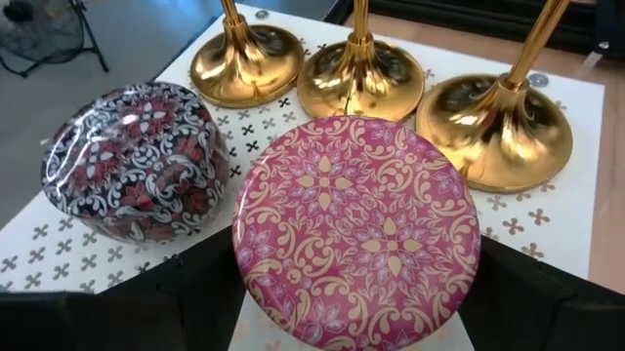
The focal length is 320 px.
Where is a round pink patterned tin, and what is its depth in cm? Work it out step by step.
Location: (356, 229)
Edge pixels: (233, 233), (479, 233)
Size in the image = 479 - 233 = 246 px
True size ≈ 6.1 cm
Distance from the camera = focal length × true size / size in the image = 320 × 6.1 / 246 = 7.9 cm
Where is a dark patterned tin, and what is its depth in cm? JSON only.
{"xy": [132, 160], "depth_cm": 10.7}
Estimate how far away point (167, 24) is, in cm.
189.9
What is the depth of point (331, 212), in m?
0.080
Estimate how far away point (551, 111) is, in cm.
14.0
